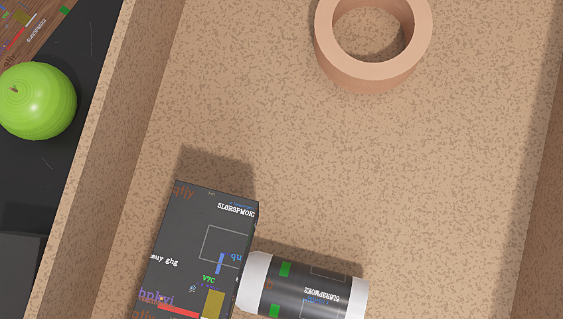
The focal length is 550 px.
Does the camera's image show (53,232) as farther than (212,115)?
No

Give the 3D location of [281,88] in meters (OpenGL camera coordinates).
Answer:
(0.000, 0.071, -0.555)

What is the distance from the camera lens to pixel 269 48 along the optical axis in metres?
0.562

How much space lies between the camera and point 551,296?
0.440m

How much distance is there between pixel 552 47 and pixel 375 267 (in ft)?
0.916

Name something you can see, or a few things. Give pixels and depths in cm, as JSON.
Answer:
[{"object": "bottle", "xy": [299, 290], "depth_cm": 47.2}]

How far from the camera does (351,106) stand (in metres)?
0.549

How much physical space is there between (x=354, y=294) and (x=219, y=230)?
0.132 meters

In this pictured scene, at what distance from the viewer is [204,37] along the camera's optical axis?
56.7 cm

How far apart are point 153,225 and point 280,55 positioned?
211 mm

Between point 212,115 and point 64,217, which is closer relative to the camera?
point 64,217

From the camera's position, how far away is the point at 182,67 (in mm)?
563

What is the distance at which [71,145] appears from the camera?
1.838 feet

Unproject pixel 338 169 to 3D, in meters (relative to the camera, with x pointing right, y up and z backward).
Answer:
(0.055, -0.010, -0.540)

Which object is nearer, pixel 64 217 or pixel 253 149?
pixel 64 217

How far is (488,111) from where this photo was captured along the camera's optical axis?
541 millimetres

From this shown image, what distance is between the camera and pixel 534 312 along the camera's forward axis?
1.517 ft

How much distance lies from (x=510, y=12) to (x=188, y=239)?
0.388 meters
